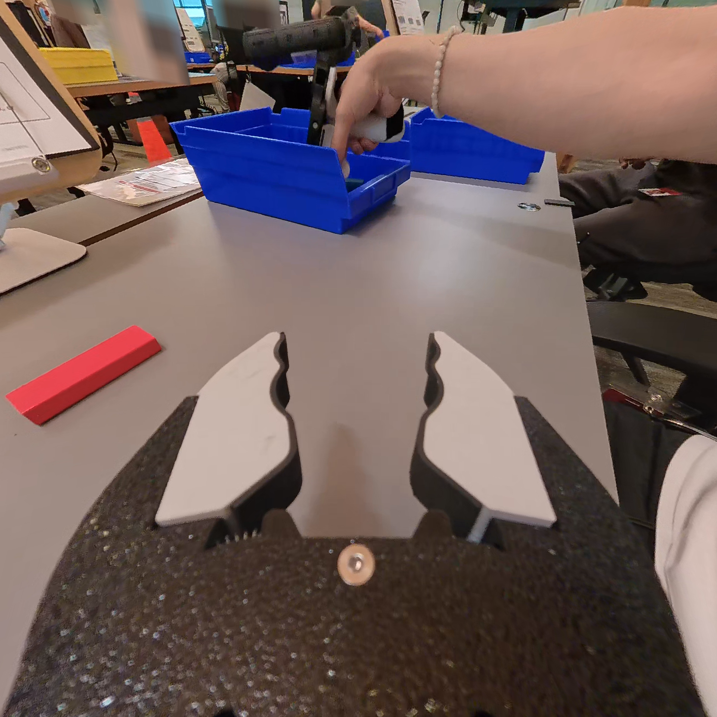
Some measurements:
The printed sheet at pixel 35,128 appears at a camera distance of 0.276 m.
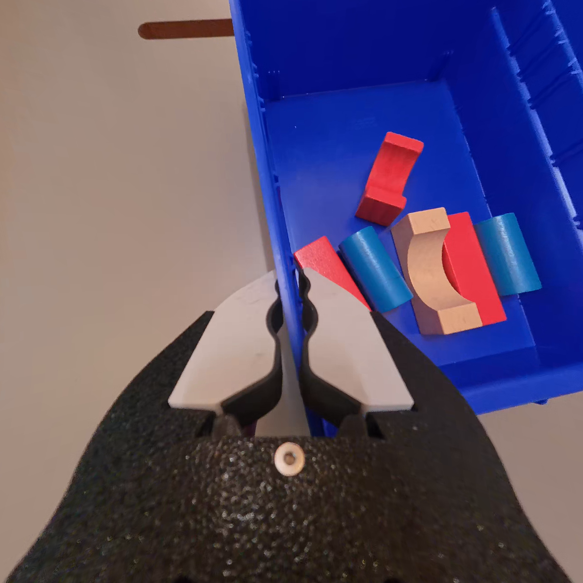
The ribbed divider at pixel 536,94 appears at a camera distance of 0.170 m.
